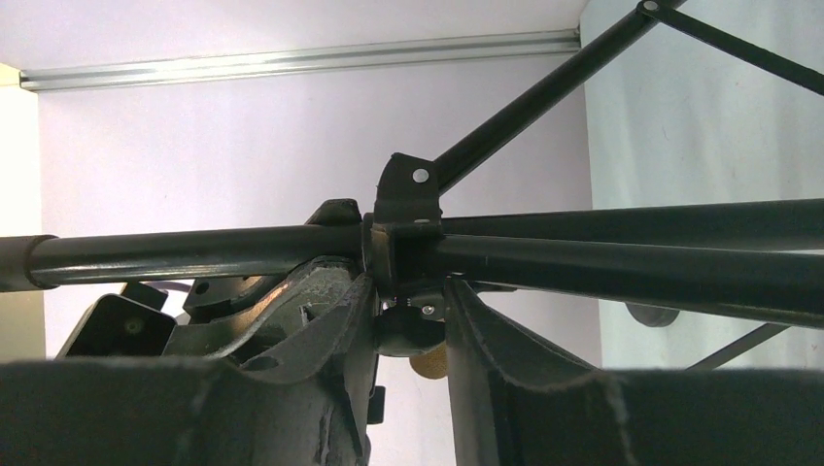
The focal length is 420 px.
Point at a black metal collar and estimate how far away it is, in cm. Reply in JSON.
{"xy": [400, 223], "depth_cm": 13.8}
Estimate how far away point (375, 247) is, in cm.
13.6
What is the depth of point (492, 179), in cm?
69.5
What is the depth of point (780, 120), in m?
0.276
